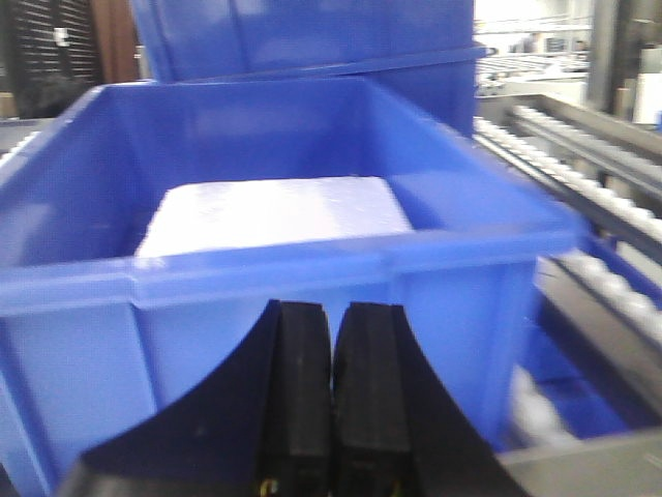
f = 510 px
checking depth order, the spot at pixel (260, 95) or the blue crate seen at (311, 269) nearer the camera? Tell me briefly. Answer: Looks like the blue crate seen at (311, 269).
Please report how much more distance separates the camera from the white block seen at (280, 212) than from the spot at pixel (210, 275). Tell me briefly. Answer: Close to 27.8 centimetres.
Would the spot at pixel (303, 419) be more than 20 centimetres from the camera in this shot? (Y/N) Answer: N
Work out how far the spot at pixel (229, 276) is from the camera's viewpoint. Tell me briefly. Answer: 23.1 centimetres.
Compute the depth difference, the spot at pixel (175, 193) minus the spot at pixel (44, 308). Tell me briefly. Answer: About 32.7 centimetres further away.
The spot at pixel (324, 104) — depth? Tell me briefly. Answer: The camera is 67.7 centimetres from the spot at pixel (324, 104).
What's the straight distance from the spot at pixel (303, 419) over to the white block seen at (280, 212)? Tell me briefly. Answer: I'd say 43.1 centimetres.
